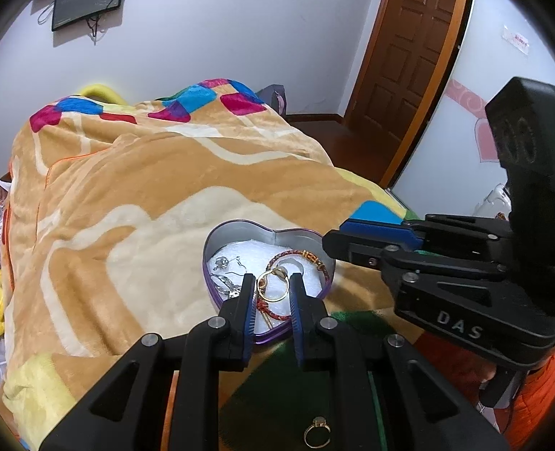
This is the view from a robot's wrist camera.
distance from camera to the spot at pixel column 368, row 285 = 182 mm
distance from camera to the wooden door at column 403, row 64 = 1179 mm
distance from camera to the purple heart-shaped tin at column 216, row 241 = 170 mm
distance from camera to the spot at pixel column 145, row 212 = 191 mm
distance from camera to the spot at pixel column 403, row 125 = 1433 mm
distance from camera to the spot at pixel column 319, row 41 = 1235 mm
direct distance the wooden door at column 403, row 64–the spot at pixel column 409, row 186 = 1084 mm
